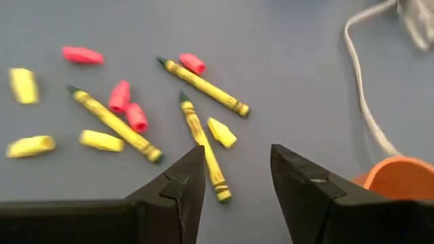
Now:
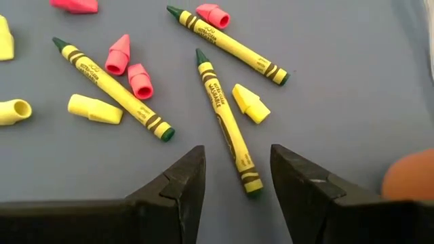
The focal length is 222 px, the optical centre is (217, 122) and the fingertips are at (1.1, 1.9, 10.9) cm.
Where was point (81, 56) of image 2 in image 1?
[89, 99]
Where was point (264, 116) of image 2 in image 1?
[232, 142]
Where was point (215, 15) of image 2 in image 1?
[194, 64]
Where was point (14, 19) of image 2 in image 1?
[36, 71]
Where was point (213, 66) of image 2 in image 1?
[192, 104]
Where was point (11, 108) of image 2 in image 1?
[40, 143]
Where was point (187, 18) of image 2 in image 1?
[173, 67]
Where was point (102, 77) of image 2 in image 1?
[106, 115]
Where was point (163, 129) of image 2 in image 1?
[154, 154]
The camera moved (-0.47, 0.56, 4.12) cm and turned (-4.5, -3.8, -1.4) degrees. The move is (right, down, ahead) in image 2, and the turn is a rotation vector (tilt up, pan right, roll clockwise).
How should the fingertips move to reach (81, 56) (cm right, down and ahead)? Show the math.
In image 1: (89, 99)
Lens distortion: small
Without the rotation = (89, 99) rotated by (4.5, 3.8, 1.4) degrees = (107, 79)
Disparity in x = 107 - 81 = 26 px
Pixels from centre = 107 - 217 = -110 px
Depth = (focal length * move right - pixels from centre * move ahead) / disparity = (222 * (-0.47) - (-110) * 4.12) / 26 = (-104.34 - (-453.2)) / 26 = 348.86 / 26 = 13.4 cm
Right of the camera = (x - centre x) * depth / focal length = (81 - 217) * 13.4 / 222 = -8.2 cm
Down from the camera = (y - centre y) * depth / focal length = (56 - 122) * 13.4 / 222 = -4.0 cm
Offset = (right, down, depth) - fingertips = (-8.2, -4.0, 13.4) - (1.1, 1.9, 10.9) = (-9.3, -5.9, 2.5) cm
Is that point where the fingertips would close? no
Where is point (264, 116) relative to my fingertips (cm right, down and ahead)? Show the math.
In image 1: (232, 142)
Lens distortion: small
Without the rotation = (232, 142) rotated by (4.5, 3.8, 1.4) degrees = (247, 125)
Disparity in x = 247 - 264 = -17 px
Pixels from centre = 247 - 217 = 30 px
Depth = (focal length * move right - pixels from centre * move ahead) / disparity = (222 * (-0.47) - 30 * 4.12) / (-17) = (-104.34 - 123.6) / (-17) = -227.94 / (-17) = 13.4 cm
Right of the camera = (x - centre x) * depth / focal length = (264 - 217) * 13.4 / 222 = 2.8 cm
Down from the camera = (y - centre y) * depth / focal length = (116 - 122) * 13.4 / 222 = -0.4 cm
Offset = (right, down, depth) - fingertips = (2.8, -0.4, 13.4) - (1.1, 1.9, 10.9) = (1.7, -2.3, 2.5) cm
Is that point where the fingertips would close? no
